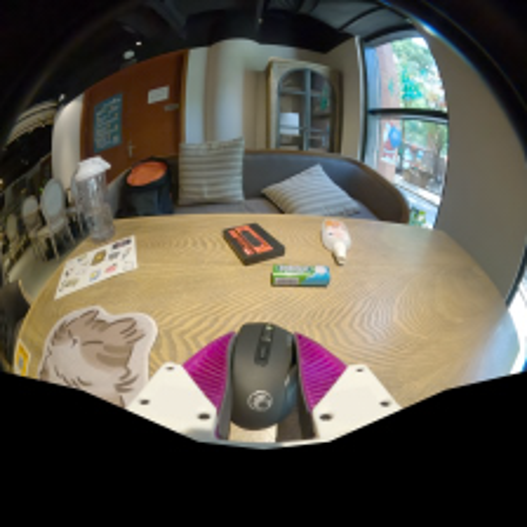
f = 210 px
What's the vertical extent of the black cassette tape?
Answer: 1.7 cm
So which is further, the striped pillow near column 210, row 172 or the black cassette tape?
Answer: the striped pillow
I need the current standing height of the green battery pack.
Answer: 2.2 cm
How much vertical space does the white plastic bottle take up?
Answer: 2.4 cm
